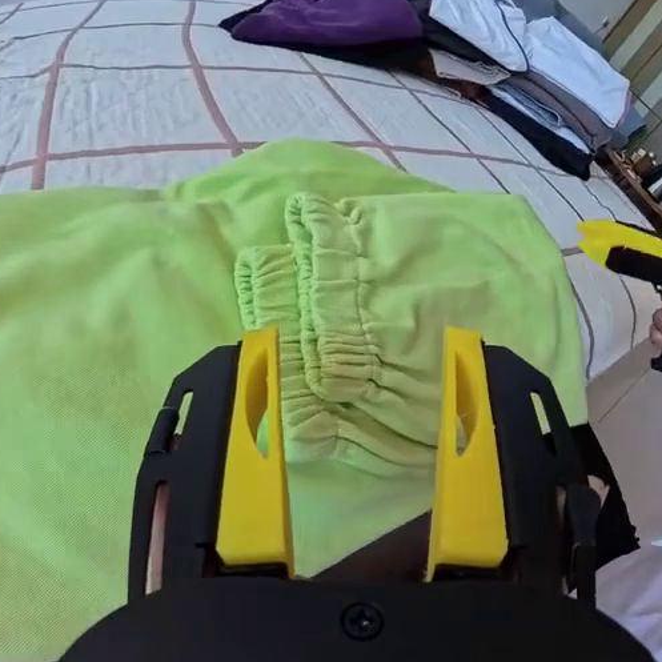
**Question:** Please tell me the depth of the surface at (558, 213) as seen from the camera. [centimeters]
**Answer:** 55.9 cm.

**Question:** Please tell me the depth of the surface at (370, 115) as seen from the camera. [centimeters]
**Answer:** 49.2 cm.

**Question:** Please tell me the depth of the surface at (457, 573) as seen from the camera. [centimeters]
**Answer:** 5.9 cm.

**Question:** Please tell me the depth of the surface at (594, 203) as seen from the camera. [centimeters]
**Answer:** 67.4 cm.

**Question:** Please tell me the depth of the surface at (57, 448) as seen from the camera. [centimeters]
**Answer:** 15.7 cm.

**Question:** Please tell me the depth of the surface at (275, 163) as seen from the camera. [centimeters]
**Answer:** 30.7 cm.

